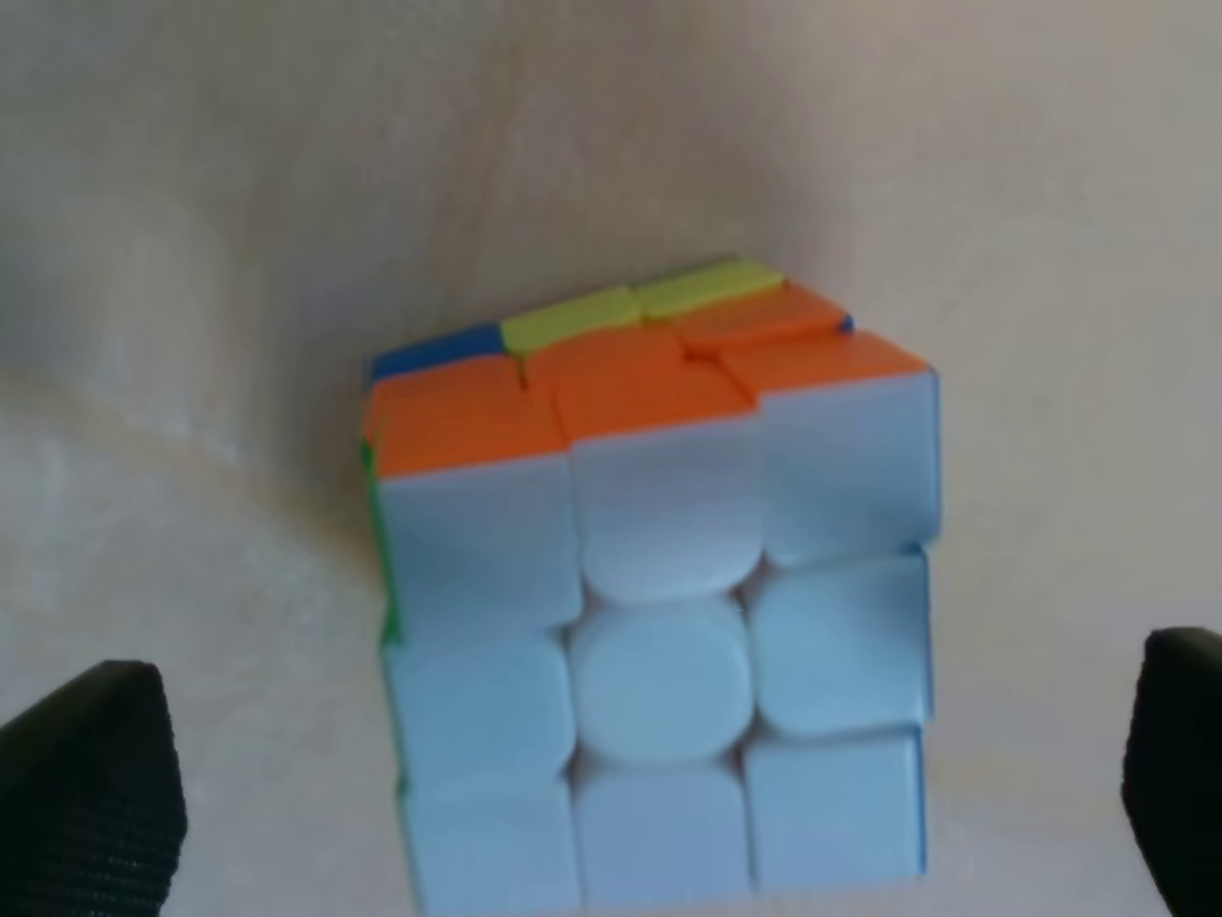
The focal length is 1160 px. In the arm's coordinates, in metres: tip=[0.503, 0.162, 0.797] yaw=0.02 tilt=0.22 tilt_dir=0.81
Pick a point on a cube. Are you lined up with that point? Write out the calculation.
Cube: at (659, 633)
Spot straight below the gripper: (652, 731)
Offset right in the picture ≈ 0.000 m
Offset up in the picture ≈ 0.014 m
Picture right, in the arm's axes = (cos(yaw), sin(yaw)) = (cos(0.02), sin(0.02)) = (1.000, 0.020)
Picture up, in the arm's axes = (-sin(yaw), cos(yaw)) = (-0.020, 1.000)
Move = offset right × picture right + offset up × picture up = 0.000 × (1.000, 0.020) + 0.014 × (-0.020, 1.000) = (0.000, 0.014) m
Target = tip + move = (0.503, 0.162) + (0.000, 0.014) = (0.503, 0.176) m
Length of the move = √(0.000² + 0.014²) = 0.014 m
Lined up (within 0.02 m)? 0.014 < 0.02, so yes
